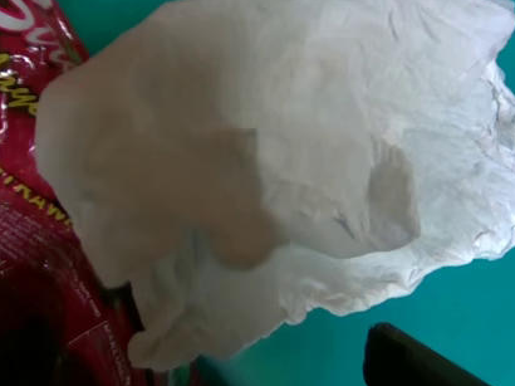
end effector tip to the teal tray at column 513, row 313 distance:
111 millimetres
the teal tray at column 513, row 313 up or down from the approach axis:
down
